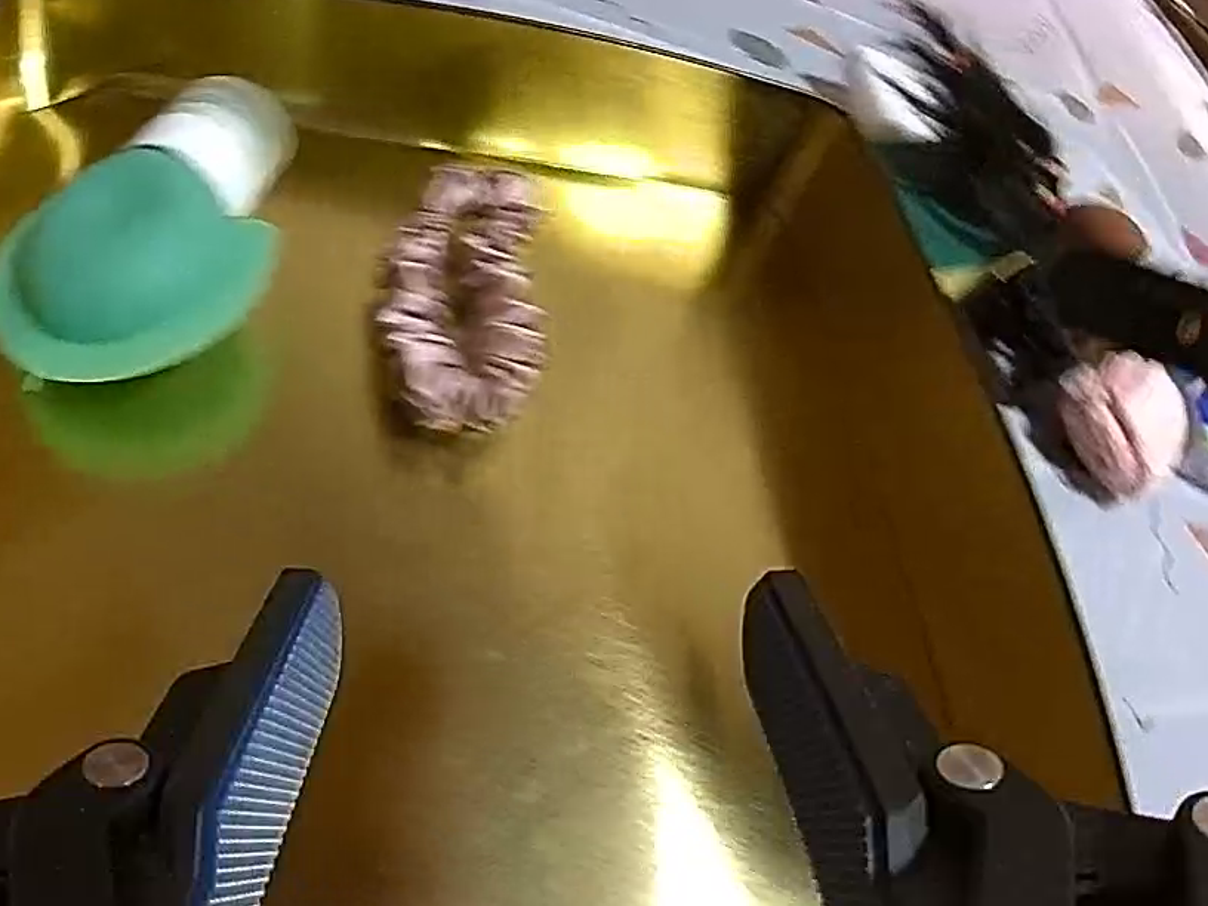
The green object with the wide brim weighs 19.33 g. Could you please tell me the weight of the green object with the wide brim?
19.33 g
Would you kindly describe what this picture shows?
A gripper with two dark fingers reaches over a shiny gold container holding a pinkish scrunchie and a green, brimmed object with a white part, while blurred items lie on a patterned white surface to the right.
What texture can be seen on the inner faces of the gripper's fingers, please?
Fine parallel ridges
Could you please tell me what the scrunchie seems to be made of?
Gathered fabric
Okay, the item at (465, 299) versus the gold tray at (561, 763): which one's closer to the camera?
The gold tray.
Planning a pinch grasp on the item at (465, 299): how wide is it? No need to be exact.
Approx. 40mm.
